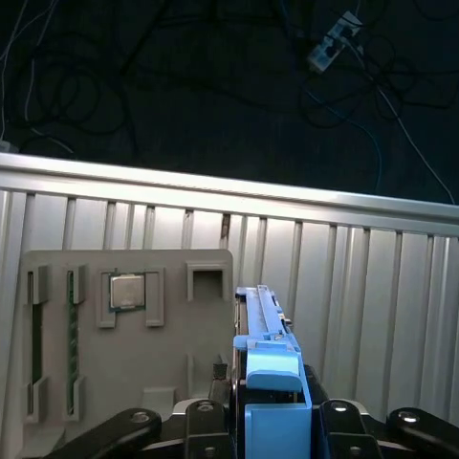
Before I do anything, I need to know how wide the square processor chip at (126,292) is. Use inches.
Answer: 1.3
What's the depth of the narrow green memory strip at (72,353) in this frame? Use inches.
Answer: 14.1
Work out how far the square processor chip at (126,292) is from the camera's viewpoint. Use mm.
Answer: 375
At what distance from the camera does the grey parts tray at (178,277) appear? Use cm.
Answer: 39.1
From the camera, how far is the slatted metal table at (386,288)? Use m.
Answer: 0.432
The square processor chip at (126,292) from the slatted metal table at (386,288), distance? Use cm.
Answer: 28.6
